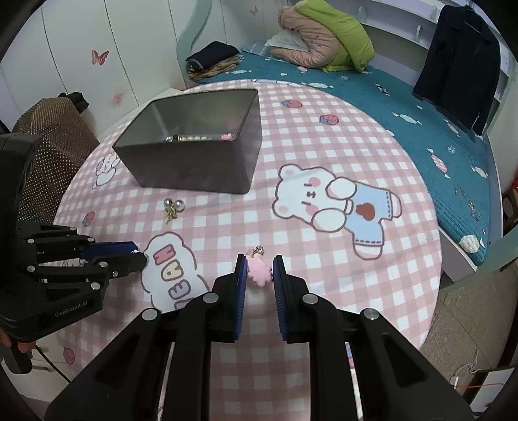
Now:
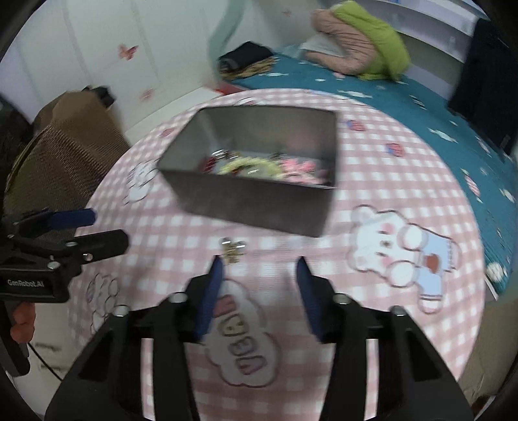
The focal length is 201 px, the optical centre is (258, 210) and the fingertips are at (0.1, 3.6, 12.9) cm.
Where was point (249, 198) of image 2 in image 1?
[183, 164]
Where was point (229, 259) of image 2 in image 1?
[170, 216]
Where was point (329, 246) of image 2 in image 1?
[253, 198]
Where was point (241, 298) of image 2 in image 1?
[179, 246]
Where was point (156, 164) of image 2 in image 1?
[115, 144]
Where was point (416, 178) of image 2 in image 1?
[350, 140]
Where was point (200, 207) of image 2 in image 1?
[151, 181]
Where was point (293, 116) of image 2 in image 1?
[223, 97]
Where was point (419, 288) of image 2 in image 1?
[352, 234]
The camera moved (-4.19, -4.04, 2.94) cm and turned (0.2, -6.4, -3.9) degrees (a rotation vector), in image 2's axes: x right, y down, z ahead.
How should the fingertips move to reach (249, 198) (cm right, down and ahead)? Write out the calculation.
Match in image 1: (183, 164)
Lens distortion: too large to triangulate
Depth: about 14.0 cm
Right of the camera = (x - centre x) * depth / focal length = (249 - 258) * 14.0 / 201 = -0.6 cm
Down from the camera = (y - centre y) * depth / focal length = (198 - 210) * 14.0 / 201 = -0.8 cm
Offset = (right, down, depth) - fingertips = (-0.6, -0.8, 14.0) - (0.1, 3.6, 12.9) = (-0.7, -4.4, 1.1) cm
Between the fingers? no
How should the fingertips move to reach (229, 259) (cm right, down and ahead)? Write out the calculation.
Match in image 1: (170, 216)
Lens distortion: small
With the camera's turn undone = (170, 216) rotated by (-0.2, 6.4, 3.9) degrees = (195, 211)
Shift in y = 211 - 259 = -48 px
Pixels from centre = 211 - 210 = 1 px
Depth = (focal length * move down - pixels from centre * move ahead) / shift = (201 * (-4.04) - 1 * 2.94) / (-48) = (-812.04 - 2.94) / (-48) = -814.98 / (-48) = 17.0 cm
Right of the camera: about -2.5 cm
Down from the camera: about 4.3 cm
Offset = (right, down, depth) - fingertips = (-2.5, 4.3, 17.0) - (0.1, 3.6, 12.9) = (-2.6, 0.7, 4.1) cm
Between the fingers? no
